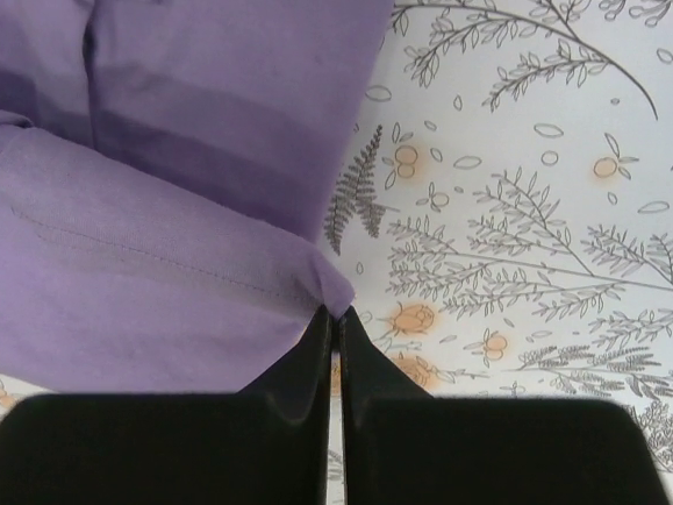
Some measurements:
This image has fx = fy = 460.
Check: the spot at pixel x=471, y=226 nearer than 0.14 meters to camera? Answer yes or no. No.
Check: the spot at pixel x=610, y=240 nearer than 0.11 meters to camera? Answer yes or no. No.
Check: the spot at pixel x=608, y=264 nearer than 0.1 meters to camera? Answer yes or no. No.
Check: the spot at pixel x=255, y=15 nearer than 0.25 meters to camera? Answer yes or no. Yes.
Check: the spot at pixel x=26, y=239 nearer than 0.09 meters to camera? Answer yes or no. No.
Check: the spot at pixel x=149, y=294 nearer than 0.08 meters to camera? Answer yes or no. No.
